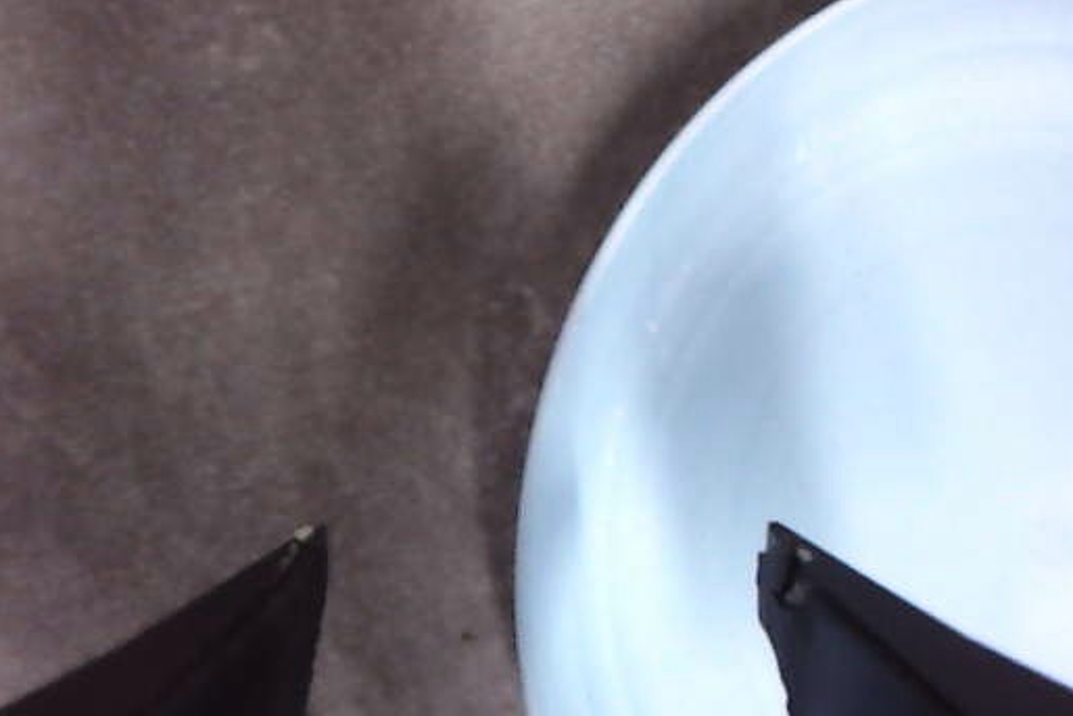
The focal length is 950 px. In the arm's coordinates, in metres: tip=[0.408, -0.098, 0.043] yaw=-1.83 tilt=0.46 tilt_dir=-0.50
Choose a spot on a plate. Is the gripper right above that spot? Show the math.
Plate: at (884, 318)
Where the gripper would land: (529, 545)
Offset right in the image ~ 0.064 m
Offset up in the image ~ 0.039 m
Image right, in the arm's axes = (cos(yaw), sin(yaw)) = (cos(-1.83), sin(-1.83)) = (-0.256, -0.967)
Image up, in the arm's axes = (-sin(yaw), cos(yaw)) = (0.967, -0.256)
Move = offset right * image right + offset up * image up = 0.064 * (-0.256, -0.967) + 0.039 * (0.967, -0.256) = (0.021, -0.072) m
Target = tip + move = (0.408, -0.098) + (0.021, -0.072) = (0.429, -0.170) m
Distance to move = sqrt(0.021**2 + (-0.072)**2) = 0.075 m
Lined up (within 0.02 m)? 0.075 >= 0.02, so no
